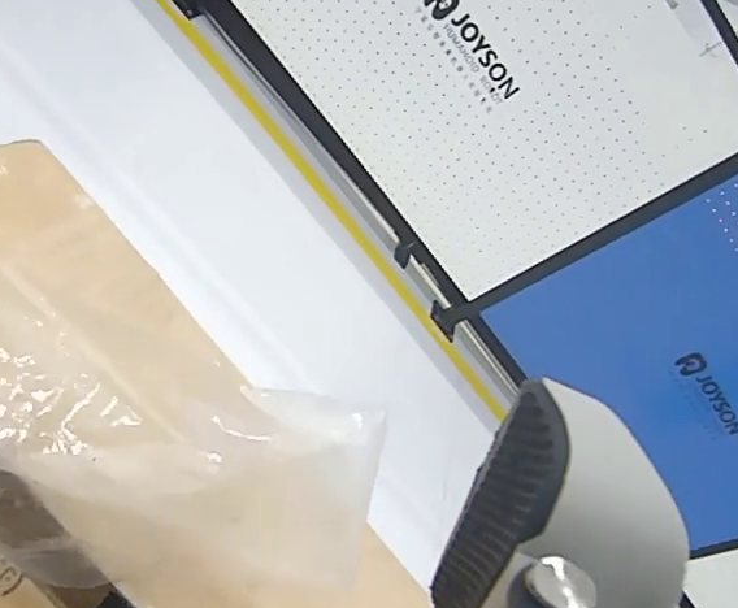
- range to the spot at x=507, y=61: 2.13 metres.
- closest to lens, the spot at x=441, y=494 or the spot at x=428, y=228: The spot at x=441, y=494.
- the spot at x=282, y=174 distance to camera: 2.09 metres.
